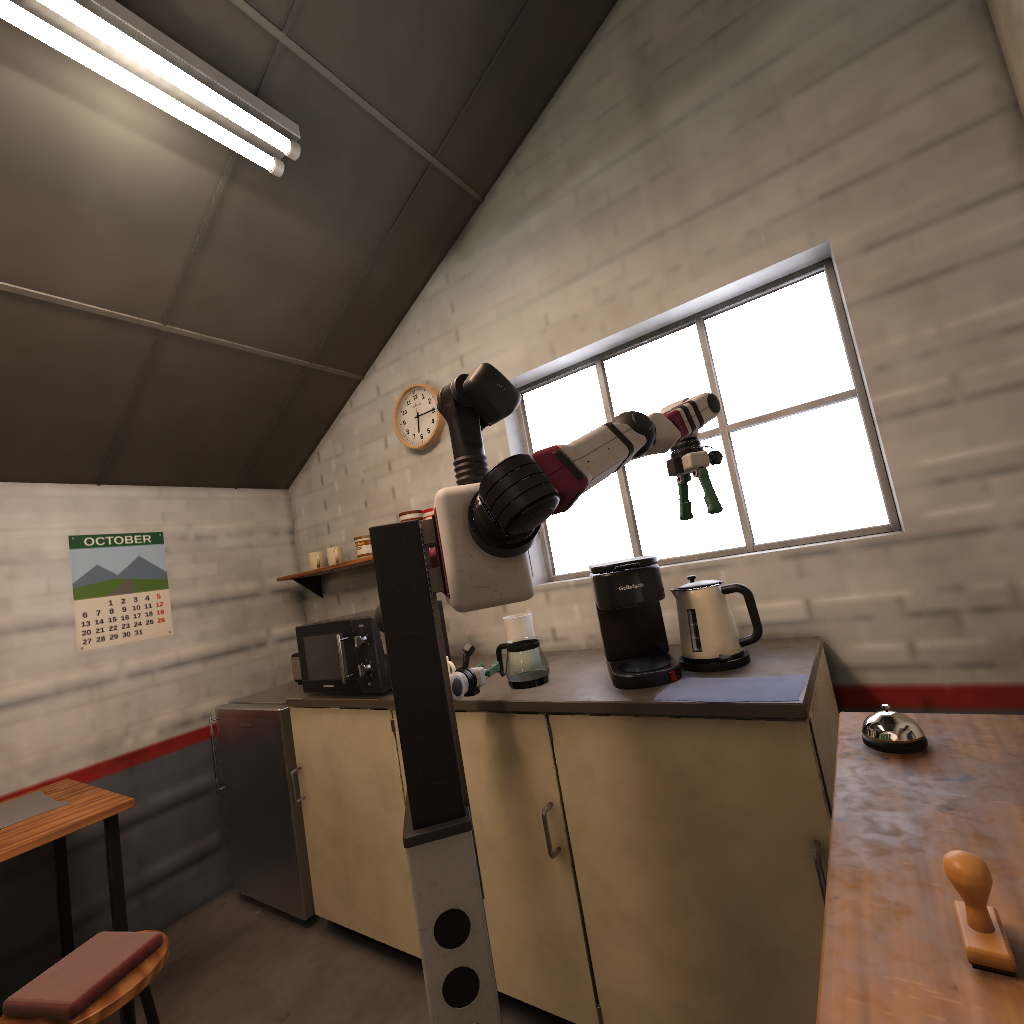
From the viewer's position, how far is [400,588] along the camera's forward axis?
809mm

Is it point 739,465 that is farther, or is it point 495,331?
point 495,331

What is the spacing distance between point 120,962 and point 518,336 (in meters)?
2.201

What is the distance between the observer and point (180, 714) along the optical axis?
2.307m

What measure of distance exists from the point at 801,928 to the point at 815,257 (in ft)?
5.607

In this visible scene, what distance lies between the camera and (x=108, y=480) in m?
2.244

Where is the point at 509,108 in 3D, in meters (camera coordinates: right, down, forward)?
(-0.009, -1.516, 1.878)

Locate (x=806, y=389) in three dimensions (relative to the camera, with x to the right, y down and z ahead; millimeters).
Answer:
(941, -391, 1596)

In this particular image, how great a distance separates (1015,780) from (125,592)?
9.371 feet

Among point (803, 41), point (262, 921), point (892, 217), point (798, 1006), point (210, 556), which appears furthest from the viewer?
point (210, 556)

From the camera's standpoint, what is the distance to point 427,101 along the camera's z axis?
1.709 meters

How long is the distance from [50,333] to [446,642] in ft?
5.623

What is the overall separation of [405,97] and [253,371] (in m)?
1.214

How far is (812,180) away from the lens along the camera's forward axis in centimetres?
145.2

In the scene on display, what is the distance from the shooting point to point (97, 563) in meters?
2.170

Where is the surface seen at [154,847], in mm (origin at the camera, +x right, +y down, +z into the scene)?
(-1526, 1432, 2133)

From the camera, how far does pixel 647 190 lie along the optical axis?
5.667 ft

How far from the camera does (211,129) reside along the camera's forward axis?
54.99 inches

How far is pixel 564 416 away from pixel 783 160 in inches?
41.86

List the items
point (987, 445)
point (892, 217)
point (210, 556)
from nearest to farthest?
point (987, 445)
point (892, 217)
point (210, 556)

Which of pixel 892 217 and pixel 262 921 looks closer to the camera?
pixel 892 217

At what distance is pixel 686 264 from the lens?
65.20 inches

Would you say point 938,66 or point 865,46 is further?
point 865,46
